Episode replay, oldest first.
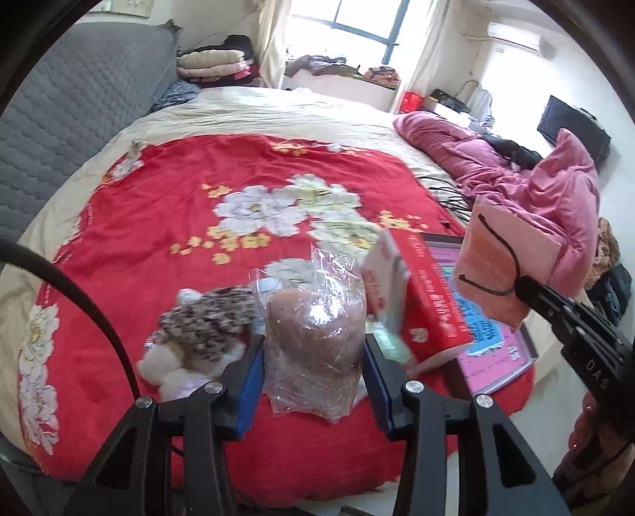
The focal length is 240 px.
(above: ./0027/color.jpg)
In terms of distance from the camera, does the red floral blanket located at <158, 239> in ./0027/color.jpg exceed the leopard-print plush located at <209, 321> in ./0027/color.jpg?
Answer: yes
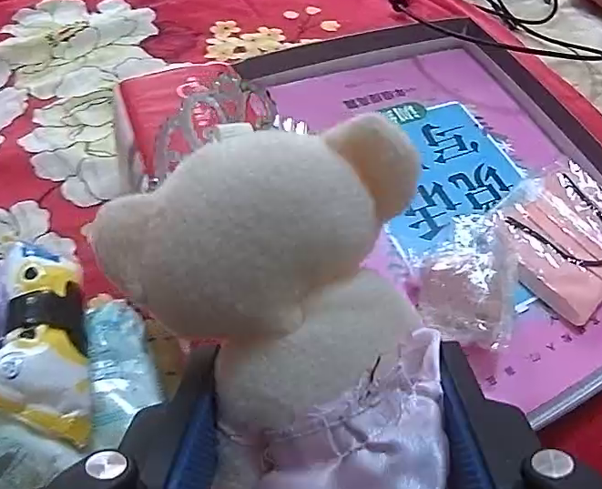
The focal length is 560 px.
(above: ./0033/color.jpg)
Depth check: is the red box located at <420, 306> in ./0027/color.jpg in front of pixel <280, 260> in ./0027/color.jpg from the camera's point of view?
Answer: yes
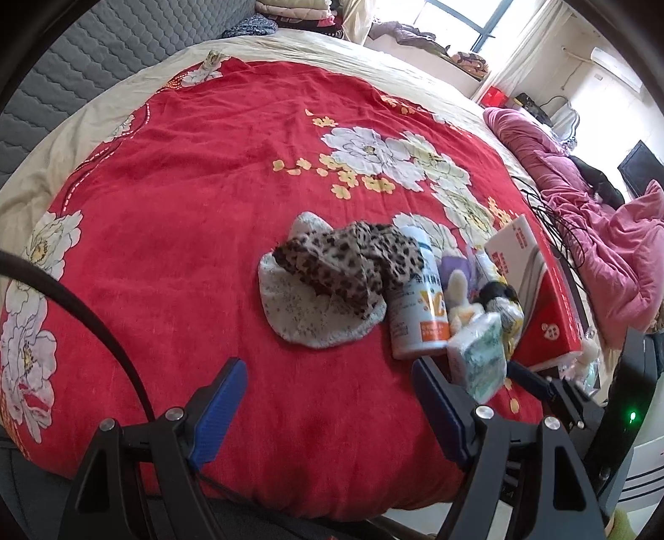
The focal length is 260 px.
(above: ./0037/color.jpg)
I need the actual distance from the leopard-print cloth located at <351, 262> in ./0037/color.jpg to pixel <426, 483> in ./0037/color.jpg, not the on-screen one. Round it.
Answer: 19 cm
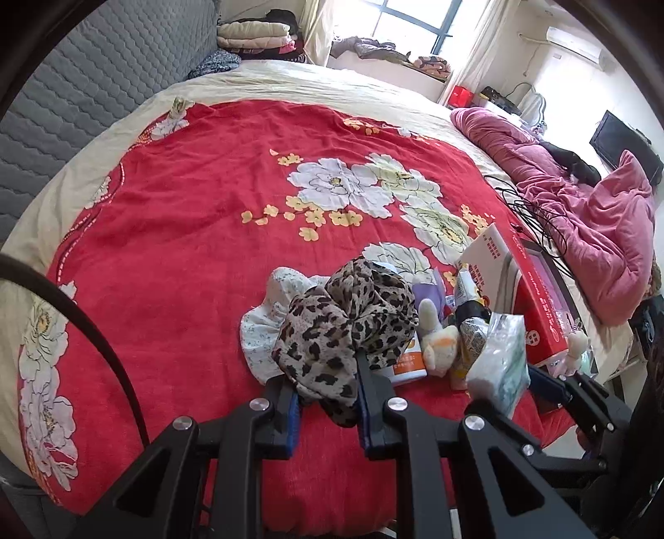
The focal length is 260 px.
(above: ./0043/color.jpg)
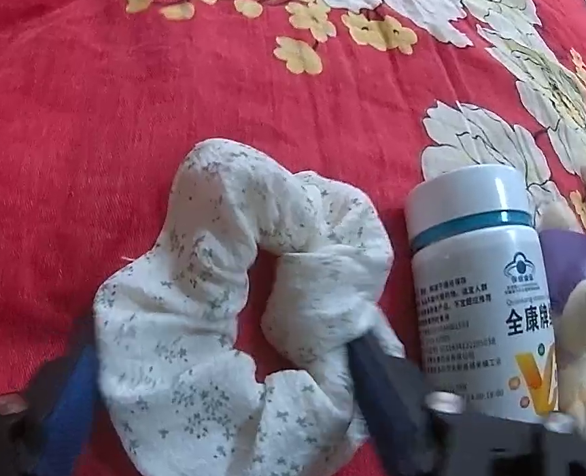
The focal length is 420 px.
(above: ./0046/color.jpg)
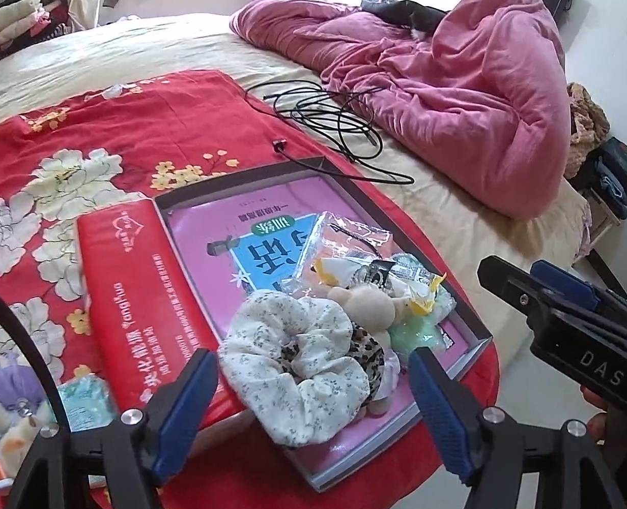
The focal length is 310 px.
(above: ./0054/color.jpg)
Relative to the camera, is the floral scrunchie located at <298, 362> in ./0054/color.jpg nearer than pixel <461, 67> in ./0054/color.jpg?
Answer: yes
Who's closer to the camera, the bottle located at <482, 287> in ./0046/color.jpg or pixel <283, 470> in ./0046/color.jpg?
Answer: pixel <283, 470> in ./0046/color.jpg
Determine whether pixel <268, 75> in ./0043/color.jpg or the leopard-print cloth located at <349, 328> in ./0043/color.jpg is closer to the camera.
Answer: the leopard-print cloth located at <349, 328> in ./0043/color.jpg
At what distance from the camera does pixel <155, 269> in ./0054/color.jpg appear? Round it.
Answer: 18 cm
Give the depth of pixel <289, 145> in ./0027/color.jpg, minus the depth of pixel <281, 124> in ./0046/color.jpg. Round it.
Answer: 46 cm
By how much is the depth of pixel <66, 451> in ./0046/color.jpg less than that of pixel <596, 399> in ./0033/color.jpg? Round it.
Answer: 21 cm
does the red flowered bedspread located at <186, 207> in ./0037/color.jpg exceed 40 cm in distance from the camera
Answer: no
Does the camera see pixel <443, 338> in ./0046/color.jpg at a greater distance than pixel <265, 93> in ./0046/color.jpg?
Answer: no
